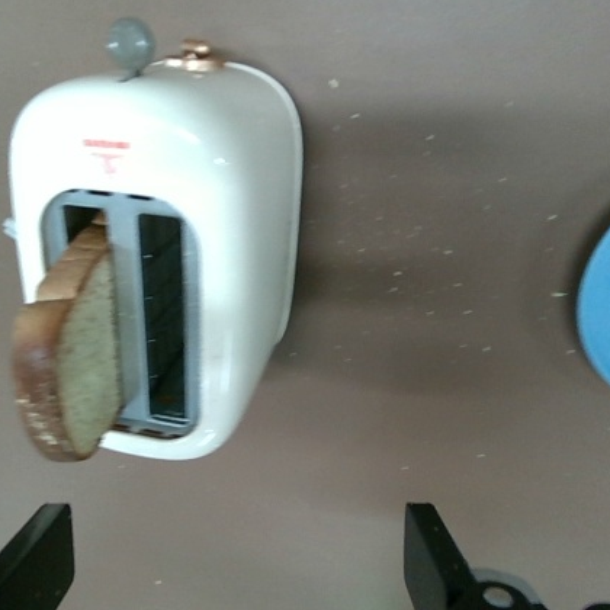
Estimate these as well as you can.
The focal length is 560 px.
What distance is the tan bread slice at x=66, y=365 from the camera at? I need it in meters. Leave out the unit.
0.259
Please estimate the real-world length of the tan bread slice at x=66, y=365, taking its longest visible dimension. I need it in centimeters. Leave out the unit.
9.9
